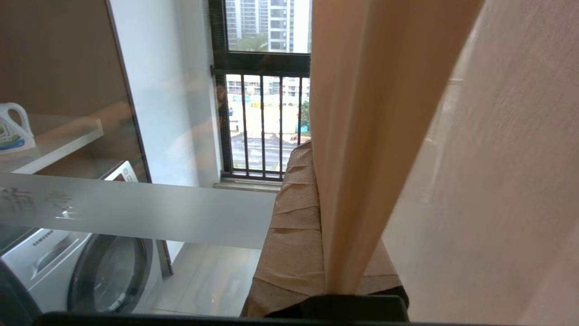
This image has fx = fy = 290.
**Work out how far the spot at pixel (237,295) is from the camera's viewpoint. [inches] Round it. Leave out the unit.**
51

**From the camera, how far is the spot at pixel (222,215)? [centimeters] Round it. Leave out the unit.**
57

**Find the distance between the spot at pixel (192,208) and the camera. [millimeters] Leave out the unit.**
568

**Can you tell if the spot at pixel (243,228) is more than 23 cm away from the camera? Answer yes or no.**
Yes

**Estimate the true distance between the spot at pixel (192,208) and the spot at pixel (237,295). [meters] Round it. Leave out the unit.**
0.89

